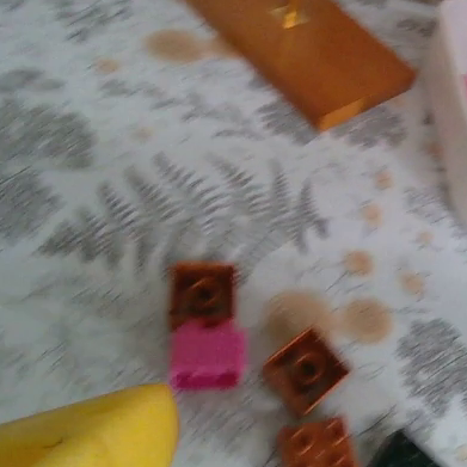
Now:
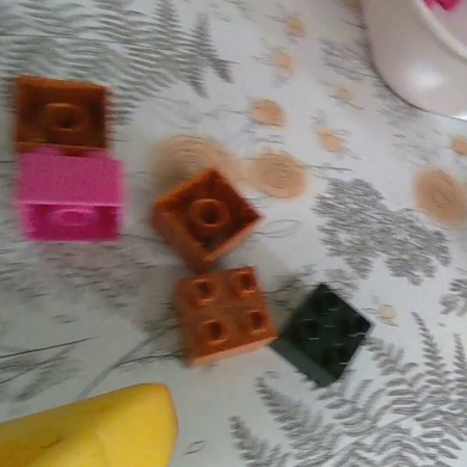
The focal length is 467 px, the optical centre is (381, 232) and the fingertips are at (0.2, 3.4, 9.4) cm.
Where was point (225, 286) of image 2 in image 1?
[319, 437]
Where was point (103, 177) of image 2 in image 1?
[230, 345]
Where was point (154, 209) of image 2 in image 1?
[265, 365]
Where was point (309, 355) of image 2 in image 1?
out of view
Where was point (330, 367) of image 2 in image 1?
out of view
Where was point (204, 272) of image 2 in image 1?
[302, 420]
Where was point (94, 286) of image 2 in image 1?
[218, 430]
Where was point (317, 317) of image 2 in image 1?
[397, 463]
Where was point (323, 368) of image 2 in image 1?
out of view
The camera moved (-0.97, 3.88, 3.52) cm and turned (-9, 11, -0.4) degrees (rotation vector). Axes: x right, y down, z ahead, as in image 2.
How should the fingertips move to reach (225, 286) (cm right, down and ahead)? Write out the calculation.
In image 1: (319, 437)
Lens distortion: small
Corrected for the turn = (319, 437) rotated by (9, -11, 0.4) degrees = (229, 361)
Shift in y = 361 - 286 = 75 px
Pixels from centre = 361 - 232 = 129 px
Depth = (focal length * move down - pixels from centre * move ahead) / shift = (467 * 3.88 - 129 * 3.52) / 75 = (1811.96 - 454.08) / 75 = 1357.88 / 75 = 18.1 cm
Right of the camera = (x - centre x) * depth / focal length = (225 - 381) * 18.1 / 467 = -6.0 cm
Down from the camera = (y - centre y) * depth / focal length = (286 - 232) * 18.1 / 467 = 2.1 cm
Offset = (right, down, depth) - fingertips = (-6.0, 2.1, 18.1) - (0.2, 3.4, 9.4) = (-6.2, -1.3, 8.7) cm
Is that point where the fingertips would close? no
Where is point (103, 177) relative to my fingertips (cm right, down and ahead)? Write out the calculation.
In image 1: (230, 345)
Lens distortion: small
Corrected for the turn = (230, 345) rotated by (9, -11, 0.4) degrees = (128, 274)
Shift in y = 274 - 177 = 97 px
Pixels from centre = 274 - 232 = 42 px
Depth = (focal length * move down - pixels from centre * move ahead) / shift = (467 * 3.88 - 42 * 3.52) / 97 = (1811.96 - 147.84) / 97 = 1664.12 / 97 = 17.2 cm
Right of the camera = (x - centre x) * depth / focal length = (103 - 381) * 17.2 / 467 = -10.2 cm
Down from the camera = (y - centre y) * depth / focal length = (177 - 232) * 17.2 / 467 = -2.0 cm
Offset = (right, down, depth) - fingertips = (-10.2, -2.0, 17.2) - (0.2, 3.4, 9.4) = (-10.4, -5.4, 7.8) cm
Is that point where the fingertips would close? no
